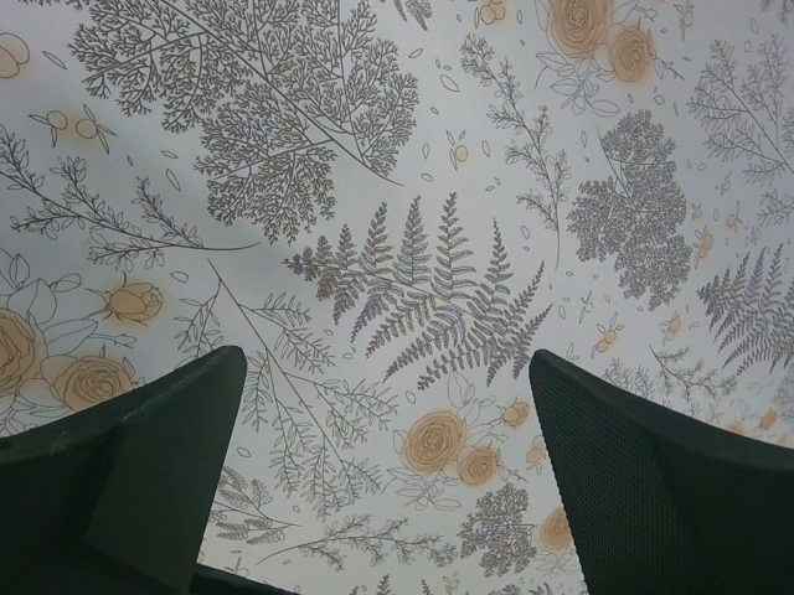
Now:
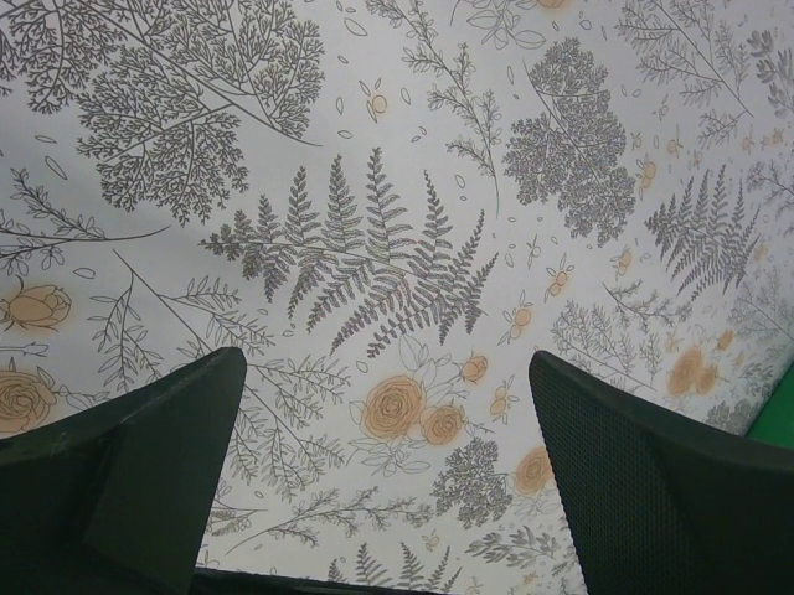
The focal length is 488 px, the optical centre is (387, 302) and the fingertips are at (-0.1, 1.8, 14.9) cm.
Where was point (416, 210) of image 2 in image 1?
[481, 254]
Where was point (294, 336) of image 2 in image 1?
[353, 359]
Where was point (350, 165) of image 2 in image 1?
[427, 206]
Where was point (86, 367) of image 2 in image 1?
[164, 363]
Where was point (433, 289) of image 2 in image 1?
[487, 331]
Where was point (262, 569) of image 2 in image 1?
[287, 585]
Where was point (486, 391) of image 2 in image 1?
[525, 437]
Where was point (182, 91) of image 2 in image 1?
[291, 124]
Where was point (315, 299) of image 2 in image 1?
[378, 327]
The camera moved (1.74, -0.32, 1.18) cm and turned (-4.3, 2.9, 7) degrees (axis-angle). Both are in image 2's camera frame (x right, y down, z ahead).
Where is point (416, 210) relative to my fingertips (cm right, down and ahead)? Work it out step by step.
In image 1: (481, 254)
Lens distortion: small
Corrected for the turn = (481, 254) rotated by (4.3, -2.9, -7) degrees = (448, 208)
Disparity in x = 448 - 416 = 32 px
Pixels from centre = 448 - 387 = 61 px
Depth = (focal length * move right - pixels from centre * move ahead) / disparity = (488 * 1.74 - 61 * 1.18) / 32 = (849.12 - 71.98) / 32 = 777.14 / 32 = 24.3 cm
Right of the camera = (x - centre x) * depth / focal length = (416 - 387) * 24.3 / 488 = 1.4 cm
Down from the camera = (y - centre y) * depth / focal length = (210 - 302) * 24.3 / 488 = -4.6 cm
From the fingertips = (right, down, depth) - fingertips = (1.4, -4.6, 24.3) - (-0.1, 1.8, 14.9) = (1.5, -6.4, 9.4) cm
Between the fingers? no
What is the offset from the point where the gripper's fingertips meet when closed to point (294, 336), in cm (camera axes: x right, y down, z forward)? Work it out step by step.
In image 1: (353, 359)
Lens distortion: small
Corrected for the turn = (353, 359) rotated by (4.3, -2.9, -7) degrees = (333, 328)
Disparity in x = 333 - 294 = 39 px
Pixels from centre = 333 - 387 = -54 px
Depth = (focal length * move right - pixels from centre * move ahead) / disparity = (488 * 1.74 - (-54) * 1.18) / 39 = (849.12 - (-63.72)) / 39 = 912.84 / 39 = 23.4 cm
Right of the camera = (x - centre x) * depth / focal length = (294 - 387) * 23.4 / 488 = -4.5 cm
Down from the camera = (y - centre y) * depth / focal length = (336 - 302) * 23.4 / 488 = 1.6 cm
From the fingertips = (right, down, depth) - fingertips = (-4.5, 1.6, 23.4) - (-0.1, 1.8, 14.9) = (-4.4, -0.2, 8.5) cm
Between the fingers? no
